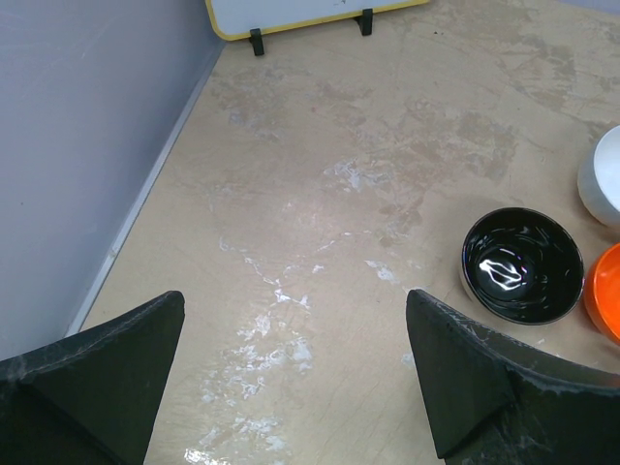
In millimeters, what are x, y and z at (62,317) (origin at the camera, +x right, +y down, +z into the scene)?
(-284, 91, 419)

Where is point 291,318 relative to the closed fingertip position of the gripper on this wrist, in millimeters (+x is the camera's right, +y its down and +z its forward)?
(-17, 61, 247)

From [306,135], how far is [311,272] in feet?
0.556

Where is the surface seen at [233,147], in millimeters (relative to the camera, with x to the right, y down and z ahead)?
(-98, -106, 455)

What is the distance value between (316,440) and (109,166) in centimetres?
36.6

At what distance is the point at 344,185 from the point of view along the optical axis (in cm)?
43.7

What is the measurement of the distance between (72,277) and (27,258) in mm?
65

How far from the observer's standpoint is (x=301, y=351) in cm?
38.5

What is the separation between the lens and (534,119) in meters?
0.459

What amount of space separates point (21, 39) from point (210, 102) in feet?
0.678

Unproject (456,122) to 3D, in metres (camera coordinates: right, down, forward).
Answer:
(0.174, -0.139, 0.460)

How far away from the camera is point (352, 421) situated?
14.37 inches

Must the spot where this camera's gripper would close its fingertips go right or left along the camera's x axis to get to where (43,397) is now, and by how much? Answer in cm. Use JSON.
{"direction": "left", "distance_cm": 4.4}

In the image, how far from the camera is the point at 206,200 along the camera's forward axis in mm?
436

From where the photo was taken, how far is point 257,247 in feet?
1.370

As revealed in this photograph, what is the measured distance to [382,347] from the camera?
1.261 ft

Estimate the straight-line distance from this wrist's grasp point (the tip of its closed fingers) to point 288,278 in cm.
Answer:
26.0

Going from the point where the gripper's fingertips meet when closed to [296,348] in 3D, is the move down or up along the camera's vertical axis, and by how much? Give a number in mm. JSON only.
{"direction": "down", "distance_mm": 90}

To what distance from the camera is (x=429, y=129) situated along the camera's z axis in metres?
0.458

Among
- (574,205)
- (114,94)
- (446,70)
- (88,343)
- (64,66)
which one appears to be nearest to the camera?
(88,343)

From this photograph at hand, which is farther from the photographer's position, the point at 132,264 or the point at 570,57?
the point at 570,57

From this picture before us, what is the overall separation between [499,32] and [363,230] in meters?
0.338

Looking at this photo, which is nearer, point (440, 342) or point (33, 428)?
point (33, 428)

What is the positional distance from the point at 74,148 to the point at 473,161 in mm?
433

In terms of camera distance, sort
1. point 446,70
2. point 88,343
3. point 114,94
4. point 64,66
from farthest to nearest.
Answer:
1. point 446,70
2. point 114,94
3. point 64,66
4. point 88,343

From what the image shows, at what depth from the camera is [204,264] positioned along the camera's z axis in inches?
16.29

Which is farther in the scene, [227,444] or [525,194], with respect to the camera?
[525,194]
